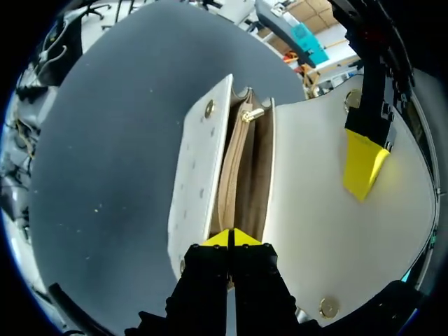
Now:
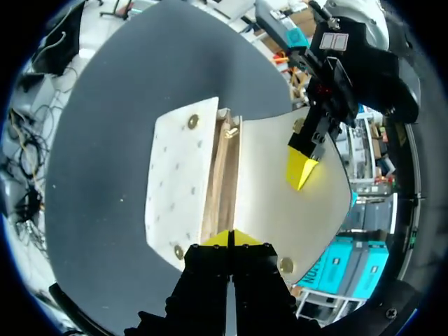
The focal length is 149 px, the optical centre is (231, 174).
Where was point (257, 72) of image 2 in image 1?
[264, 64]
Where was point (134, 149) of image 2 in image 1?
[110, 150]
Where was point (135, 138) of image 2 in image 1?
[112, 138]
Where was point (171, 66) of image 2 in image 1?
[159, 59]
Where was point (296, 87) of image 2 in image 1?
[309, 88]
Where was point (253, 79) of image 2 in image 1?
[260, 70]
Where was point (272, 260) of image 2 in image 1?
on the gripper
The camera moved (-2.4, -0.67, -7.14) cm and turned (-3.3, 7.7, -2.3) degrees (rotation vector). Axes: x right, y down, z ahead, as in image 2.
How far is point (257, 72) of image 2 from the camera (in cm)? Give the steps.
In image 1: (264, 64)
Lens distortion: too large to triangulate
Estimated depth ≈ 43.5 cm
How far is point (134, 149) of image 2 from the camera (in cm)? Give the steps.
In image 1: (110, 150)
Lens distortion: too large to triangulate
Estimated depth ≈ 19.2 cm
